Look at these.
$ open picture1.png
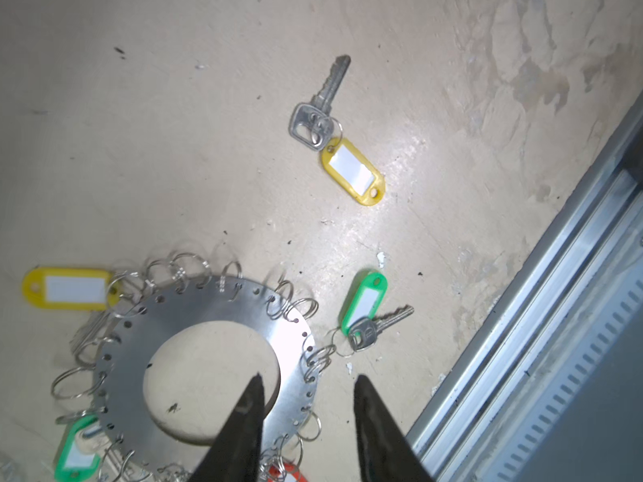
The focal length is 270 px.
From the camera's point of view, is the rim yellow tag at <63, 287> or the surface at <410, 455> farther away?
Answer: The rim yellow tag at <63, 287>
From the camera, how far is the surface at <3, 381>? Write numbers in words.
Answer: Fifteen centimetres
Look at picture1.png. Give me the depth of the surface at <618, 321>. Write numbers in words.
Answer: Twenty-seven centimetres
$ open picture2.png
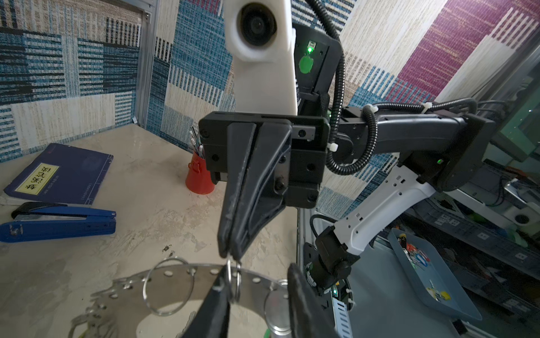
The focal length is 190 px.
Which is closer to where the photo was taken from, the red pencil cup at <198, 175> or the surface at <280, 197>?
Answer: The surface at <280, 197>
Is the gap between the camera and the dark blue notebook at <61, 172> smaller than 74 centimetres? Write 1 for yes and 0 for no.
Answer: 1
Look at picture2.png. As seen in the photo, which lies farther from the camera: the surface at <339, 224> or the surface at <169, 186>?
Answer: The surface at <169, 186>
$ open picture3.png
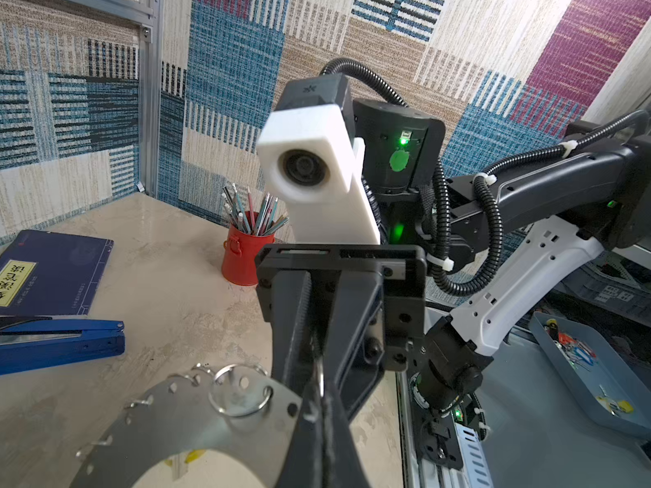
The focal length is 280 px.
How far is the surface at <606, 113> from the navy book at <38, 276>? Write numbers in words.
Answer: One hundred four centimetres
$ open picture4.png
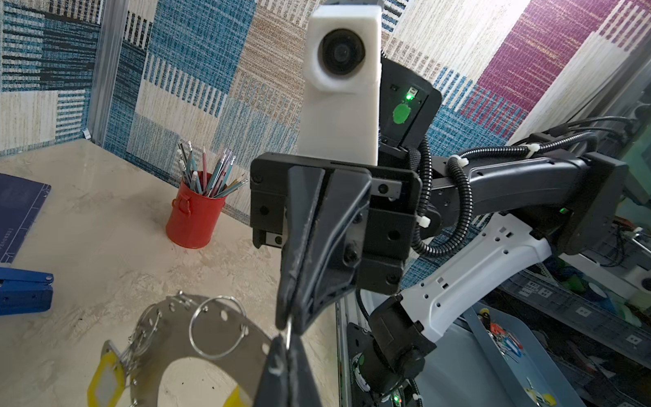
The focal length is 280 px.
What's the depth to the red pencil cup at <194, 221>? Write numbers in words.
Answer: Forty-nine centimetres
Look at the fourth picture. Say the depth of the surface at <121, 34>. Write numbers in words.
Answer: Fifty-seven centimetres
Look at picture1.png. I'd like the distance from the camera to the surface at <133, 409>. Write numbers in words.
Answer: Seventeen centimetres
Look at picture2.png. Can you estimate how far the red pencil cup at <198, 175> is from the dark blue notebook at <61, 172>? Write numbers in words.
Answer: Thirty centimetres
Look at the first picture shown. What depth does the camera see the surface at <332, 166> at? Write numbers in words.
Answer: Sixteen centimetres
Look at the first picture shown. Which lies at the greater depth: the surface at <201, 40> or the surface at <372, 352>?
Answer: The surface at <372, 352>
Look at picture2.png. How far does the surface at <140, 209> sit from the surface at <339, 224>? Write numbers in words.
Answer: Forty-seven centimetres
